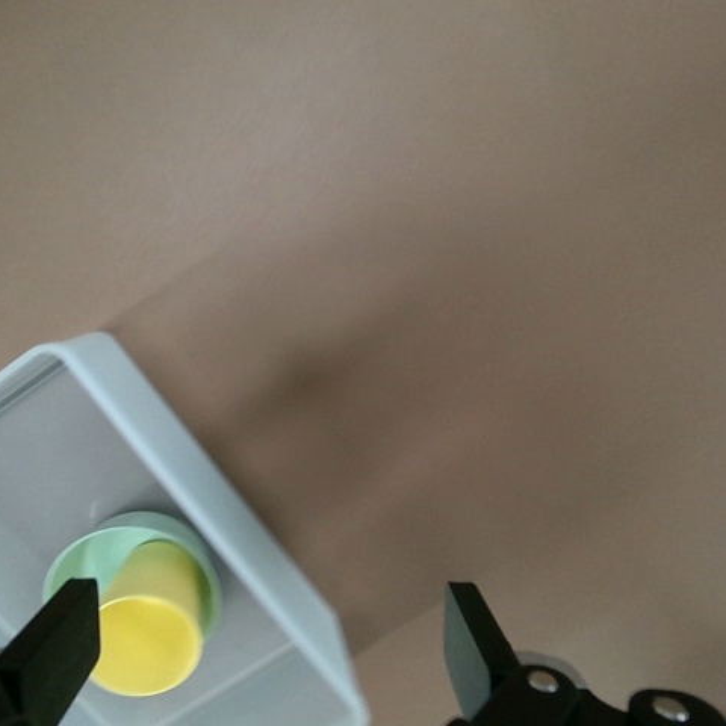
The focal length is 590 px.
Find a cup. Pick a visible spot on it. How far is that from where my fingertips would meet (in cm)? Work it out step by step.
Where the fingertips would meet: at (274, 591), depth ≈ 16.4 cm
Cup: at (148, 636), depth ≈ 33.9 cm
Ahead = object depth − fingertip depth = 33.9 − 16.4 = 17.5 cm
Right of the fingertips ≈ -8.4 cm
Down from the fingertips ≈ 9.3 cm
Total distance = √(ahead² + right² + down²) = √(17.5² + (-8.4)² + 9.3²) = 21.5 cm
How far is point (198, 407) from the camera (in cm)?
42.7
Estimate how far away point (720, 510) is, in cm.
47.4
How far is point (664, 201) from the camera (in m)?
0.404
